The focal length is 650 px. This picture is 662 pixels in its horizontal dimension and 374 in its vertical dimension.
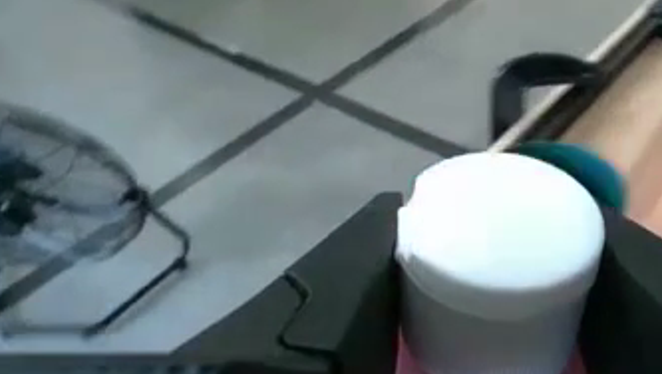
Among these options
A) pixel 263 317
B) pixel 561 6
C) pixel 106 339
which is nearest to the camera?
pixel 263 317

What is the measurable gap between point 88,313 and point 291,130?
2.686ft

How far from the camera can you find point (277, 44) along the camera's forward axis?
266.3cm

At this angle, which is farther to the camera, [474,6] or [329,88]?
[474,6]

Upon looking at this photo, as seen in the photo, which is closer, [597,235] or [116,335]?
[597,235]

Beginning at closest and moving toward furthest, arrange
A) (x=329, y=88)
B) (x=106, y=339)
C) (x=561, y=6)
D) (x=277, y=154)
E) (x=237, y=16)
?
(x=106, y=339) < (x=277, y=154) < (x=329, y=88) < (x=561, y=6) < (x=237, y=16)

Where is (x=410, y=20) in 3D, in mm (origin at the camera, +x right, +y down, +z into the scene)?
(339, -705, 2671)

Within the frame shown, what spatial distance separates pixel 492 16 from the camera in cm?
257.7

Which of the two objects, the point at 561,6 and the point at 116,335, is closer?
the point at 116,335

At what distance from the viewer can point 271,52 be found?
103.21 inches

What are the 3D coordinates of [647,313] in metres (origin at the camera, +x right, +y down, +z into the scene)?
(0.036, 0.015, 0.070)

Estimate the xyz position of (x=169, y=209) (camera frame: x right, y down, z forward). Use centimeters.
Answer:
(-45.2, 6.0, 195.4)

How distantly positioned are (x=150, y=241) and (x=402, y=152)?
2.478ft

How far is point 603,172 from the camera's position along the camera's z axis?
1.117 ft

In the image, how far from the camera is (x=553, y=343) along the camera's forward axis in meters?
0.081

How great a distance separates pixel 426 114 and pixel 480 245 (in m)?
2.070

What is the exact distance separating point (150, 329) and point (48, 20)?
2111 mm

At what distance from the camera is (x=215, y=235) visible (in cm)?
183.4

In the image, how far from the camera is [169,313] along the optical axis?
64.79 inches

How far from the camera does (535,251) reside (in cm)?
7.8

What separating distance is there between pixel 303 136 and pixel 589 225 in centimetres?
205.9

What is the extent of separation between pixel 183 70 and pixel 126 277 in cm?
109.6

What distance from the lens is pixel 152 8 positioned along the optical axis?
10.252 ft
